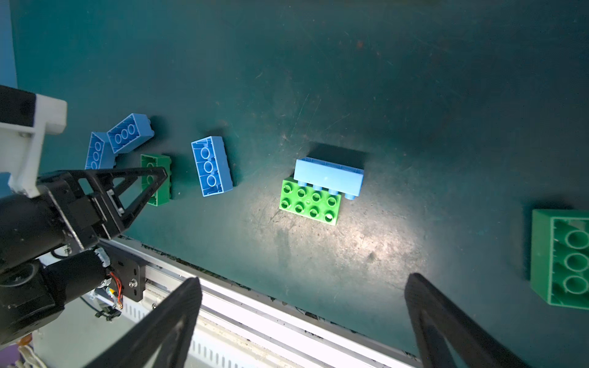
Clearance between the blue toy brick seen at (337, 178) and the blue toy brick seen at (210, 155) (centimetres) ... 8.8
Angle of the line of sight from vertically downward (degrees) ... 21
